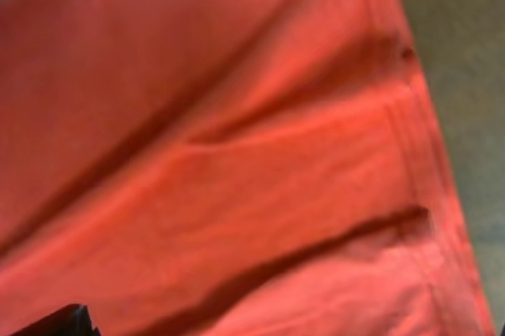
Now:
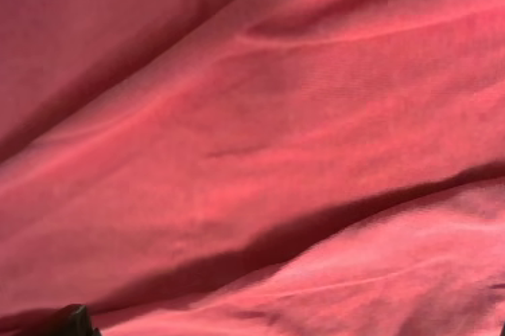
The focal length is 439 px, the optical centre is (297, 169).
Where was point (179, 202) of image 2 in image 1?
[147, 272]
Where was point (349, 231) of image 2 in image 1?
[272, 282]
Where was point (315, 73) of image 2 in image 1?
[237, 167]
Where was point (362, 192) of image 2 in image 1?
[281, 252]
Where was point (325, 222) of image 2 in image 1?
[256, 277]
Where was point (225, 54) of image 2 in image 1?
[173, 159]
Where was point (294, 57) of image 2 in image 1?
[221, 157]
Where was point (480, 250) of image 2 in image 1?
[371, 288]
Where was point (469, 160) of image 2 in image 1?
[353, 220]
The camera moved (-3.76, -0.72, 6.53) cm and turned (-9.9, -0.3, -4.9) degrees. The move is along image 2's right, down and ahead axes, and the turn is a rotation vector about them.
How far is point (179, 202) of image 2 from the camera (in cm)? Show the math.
Match in image 1: (147, 272)
Lens distortion: small
Corrected for the turn = (147, 272) rotated by (9.9, 0.3, 4.9) degrees = (148, 182)
Shift in x = 148 - 179 = -31 px
Pixels from centre = 148 - 297 = -149 px
Depth = (focal length × move right - pixels from centre × move ahead) / shift = (439 × (-3.76) - (-149) × 6.53) / (-31) = (-1650.64 - (-972.97)) / (-31) = -677.67 / (-31) = 21.9 cm
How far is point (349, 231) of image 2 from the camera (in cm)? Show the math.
Match in image 1: (272, 282)
Lens distortion: small
Corrected for the turn = (272, 282) rotated by (9.9, 0.3, 4.9) degrees = (269, 202)
Shift in x = 269 - 349 = -80 px
Pixels from centre = 269 - 297 = -28 px
Depth = (focal length × move right - pixels from centre × move ahead) / shift = (439 × (-3.76) - (-28) × 6.53) / (-80) = (-1650.64 - (-182.84)) / (-80) = -1467.8 / (-80) = 18.3 cm
